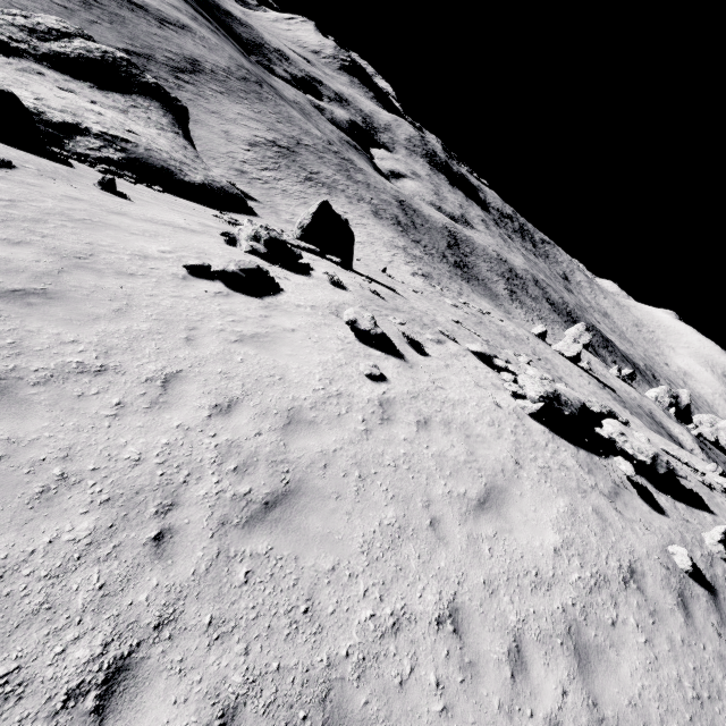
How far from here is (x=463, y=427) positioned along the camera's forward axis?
8570mm

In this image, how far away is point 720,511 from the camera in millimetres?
10305

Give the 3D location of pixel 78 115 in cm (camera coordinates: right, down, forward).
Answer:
(-1637, -1428, 2091)

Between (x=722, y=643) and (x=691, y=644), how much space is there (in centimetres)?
95

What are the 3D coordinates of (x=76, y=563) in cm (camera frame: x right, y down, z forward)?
(-311, 217, 394)

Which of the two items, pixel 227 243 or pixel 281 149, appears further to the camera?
pixel 281 149

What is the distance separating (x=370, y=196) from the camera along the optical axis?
66.9 m

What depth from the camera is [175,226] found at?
12203 mm

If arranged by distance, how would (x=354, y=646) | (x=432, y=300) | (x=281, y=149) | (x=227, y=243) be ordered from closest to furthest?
(x=354, y=646) < (x=227, y=243) < (x=432, y=300) < (x=281, y=149)

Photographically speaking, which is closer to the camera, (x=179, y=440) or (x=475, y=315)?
(x=179, y=440)

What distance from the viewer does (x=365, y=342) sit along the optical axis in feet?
32.9

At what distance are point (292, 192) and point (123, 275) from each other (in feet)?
138

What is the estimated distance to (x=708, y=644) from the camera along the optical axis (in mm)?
6578

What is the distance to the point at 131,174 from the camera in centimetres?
1966

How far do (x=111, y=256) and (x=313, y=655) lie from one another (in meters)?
9.19

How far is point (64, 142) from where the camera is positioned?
18.2 metres

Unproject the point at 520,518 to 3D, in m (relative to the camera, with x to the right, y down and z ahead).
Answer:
(3.09, 3.07, 7.14)

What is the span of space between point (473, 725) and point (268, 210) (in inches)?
1437

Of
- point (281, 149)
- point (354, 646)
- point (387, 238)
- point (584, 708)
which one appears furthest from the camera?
point (281, 149)

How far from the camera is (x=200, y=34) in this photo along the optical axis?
75.8m

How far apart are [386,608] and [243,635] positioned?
6.22 ft

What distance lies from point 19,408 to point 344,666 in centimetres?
535

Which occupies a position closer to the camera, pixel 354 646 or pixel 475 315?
pixel 354 646
